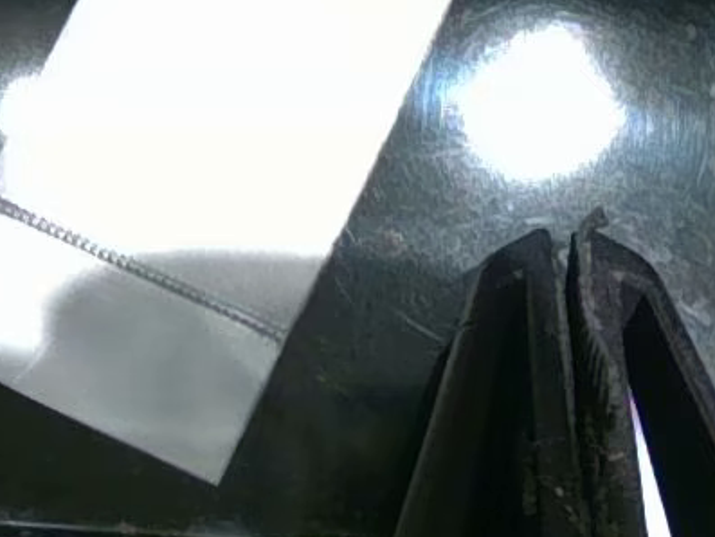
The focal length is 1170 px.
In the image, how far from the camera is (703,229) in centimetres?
14.9

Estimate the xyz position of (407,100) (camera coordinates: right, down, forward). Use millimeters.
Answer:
(7, -22, 152)

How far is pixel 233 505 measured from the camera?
143 millimetres

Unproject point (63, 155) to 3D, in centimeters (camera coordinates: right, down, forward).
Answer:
(-3.6, -1.4, 15.2)

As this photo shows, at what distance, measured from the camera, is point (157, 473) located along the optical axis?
144 mm

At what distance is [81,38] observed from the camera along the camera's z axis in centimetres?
15.4

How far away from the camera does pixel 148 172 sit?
151mm

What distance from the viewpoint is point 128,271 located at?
0.489 ft

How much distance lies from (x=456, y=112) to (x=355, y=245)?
0.022 m

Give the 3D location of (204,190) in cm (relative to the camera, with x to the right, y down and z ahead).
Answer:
(-1.9, -1.0, 15.1)

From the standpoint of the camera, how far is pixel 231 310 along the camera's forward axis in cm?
14.8

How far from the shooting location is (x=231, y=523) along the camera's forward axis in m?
0.142

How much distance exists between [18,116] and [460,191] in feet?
0.185

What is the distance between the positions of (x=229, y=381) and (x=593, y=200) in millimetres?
52

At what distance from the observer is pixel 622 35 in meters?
0.153
